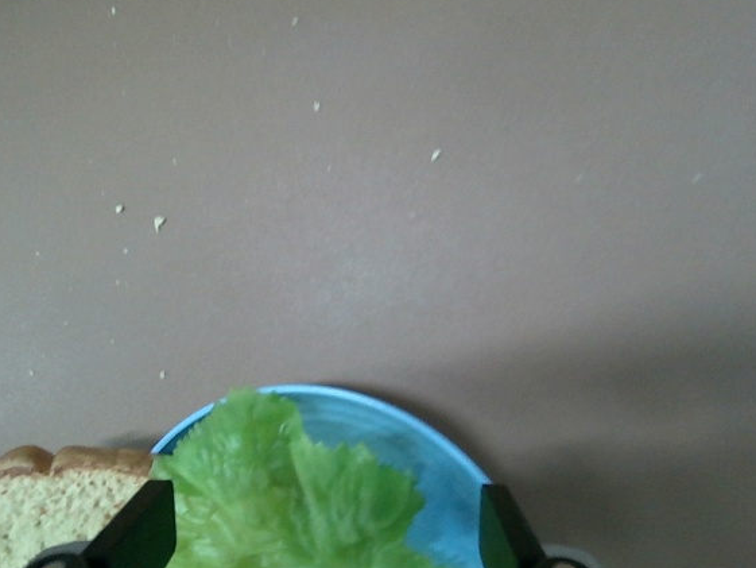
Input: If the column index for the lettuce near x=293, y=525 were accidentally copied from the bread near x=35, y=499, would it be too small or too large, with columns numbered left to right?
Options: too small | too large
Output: too small
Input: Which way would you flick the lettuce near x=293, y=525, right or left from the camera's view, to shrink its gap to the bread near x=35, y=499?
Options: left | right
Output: left
